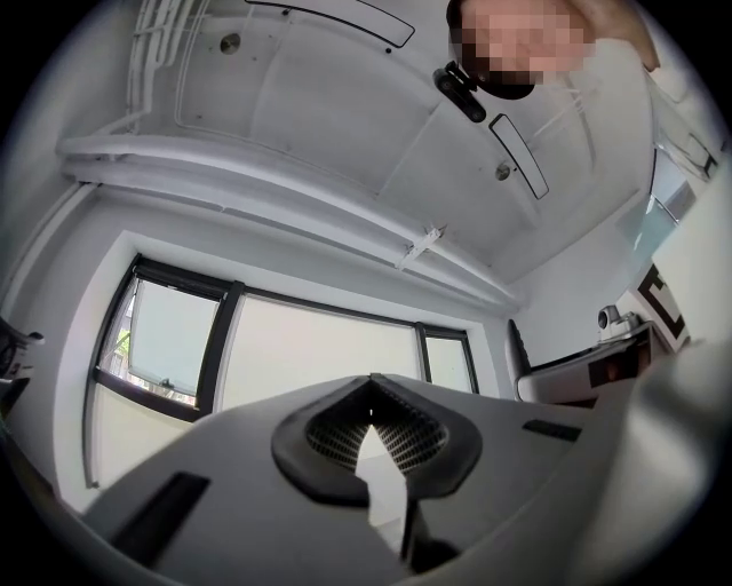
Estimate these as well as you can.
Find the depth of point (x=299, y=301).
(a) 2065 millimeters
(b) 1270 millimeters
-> (b) 1270 millimeters
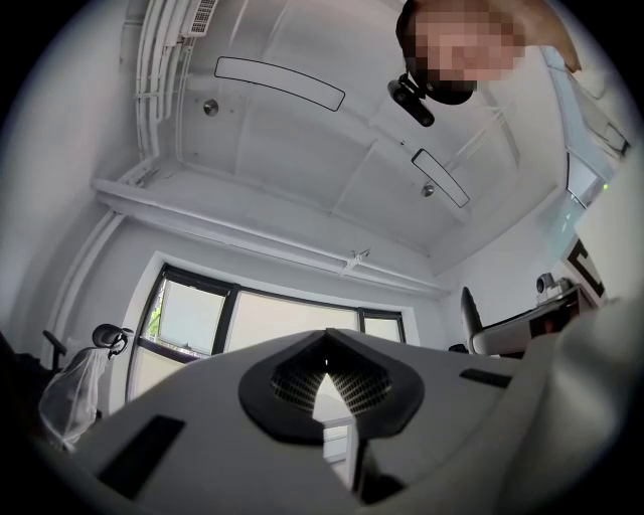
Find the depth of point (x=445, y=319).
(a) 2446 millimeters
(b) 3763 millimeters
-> (a) 2446 millimeters
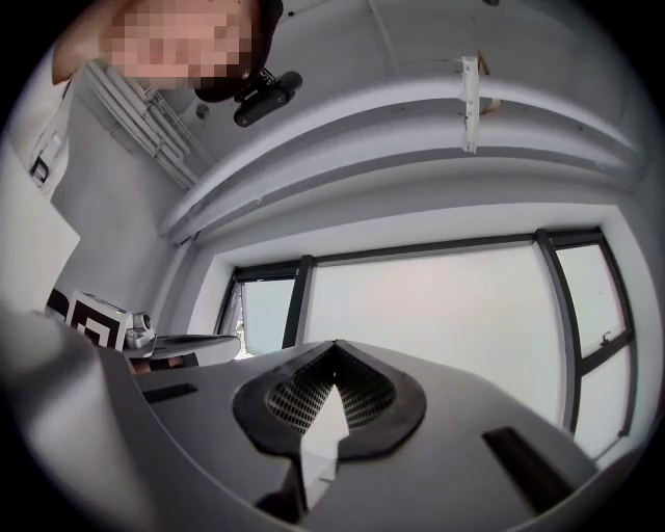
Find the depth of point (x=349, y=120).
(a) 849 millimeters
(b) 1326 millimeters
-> (b) 1326 millimeters
